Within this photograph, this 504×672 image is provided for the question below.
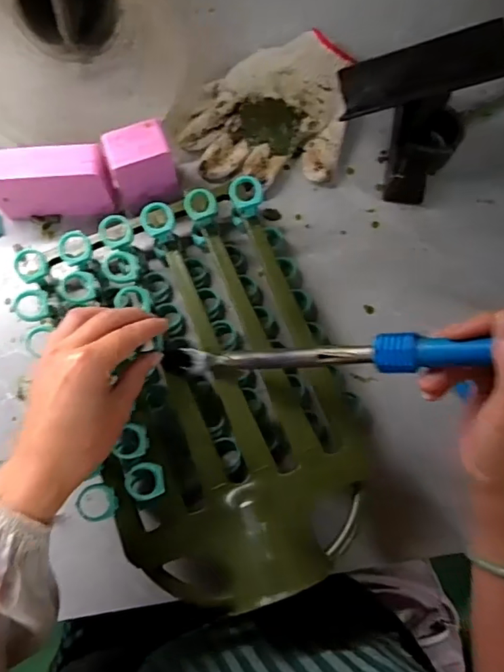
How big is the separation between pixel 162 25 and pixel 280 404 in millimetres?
347

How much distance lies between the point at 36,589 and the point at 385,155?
1.596 ft

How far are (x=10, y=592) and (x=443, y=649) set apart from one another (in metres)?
0.47

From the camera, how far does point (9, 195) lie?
47.0 centimetres

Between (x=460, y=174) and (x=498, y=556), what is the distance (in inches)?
14.60

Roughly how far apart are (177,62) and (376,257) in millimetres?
254

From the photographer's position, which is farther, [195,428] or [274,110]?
[274,110]

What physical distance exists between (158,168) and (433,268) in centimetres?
28.0

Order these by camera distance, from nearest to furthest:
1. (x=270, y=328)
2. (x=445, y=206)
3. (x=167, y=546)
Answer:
(x=167, y=546)
(x=270, y=328)
(x=445, y=206)

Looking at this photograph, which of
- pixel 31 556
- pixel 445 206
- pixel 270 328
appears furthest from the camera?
pixel 445 206

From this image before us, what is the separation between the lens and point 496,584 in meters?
0.36

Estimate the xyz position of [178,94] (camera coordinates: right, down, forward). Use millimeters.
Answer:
(-68, -220, 475)

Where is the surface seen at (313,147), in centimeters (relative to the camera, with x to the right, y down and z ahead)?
(5.9, -18.6, 52.2)

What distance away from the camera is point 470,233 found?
51.9 centimetres

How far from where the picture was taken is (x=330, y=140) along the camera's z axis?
520 millimetres

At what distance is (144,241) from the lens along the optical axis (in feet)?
1.62

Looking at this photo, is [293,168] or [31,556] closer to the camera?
[31,556]

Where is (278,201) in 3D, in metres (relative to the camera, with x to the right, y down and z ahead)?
(0.025, -0.133, 0.521)

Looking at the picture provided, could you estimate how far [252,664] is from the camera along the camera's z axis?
373 millimetres

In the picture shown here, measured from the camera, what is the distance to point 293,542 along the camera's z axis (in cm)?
36.7

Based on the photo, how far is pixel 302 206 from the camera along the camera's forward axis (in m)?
0.52

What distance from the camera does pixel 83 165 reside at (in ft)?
1.47

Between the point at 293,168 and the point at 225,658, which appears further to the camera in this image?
the point at 293,168
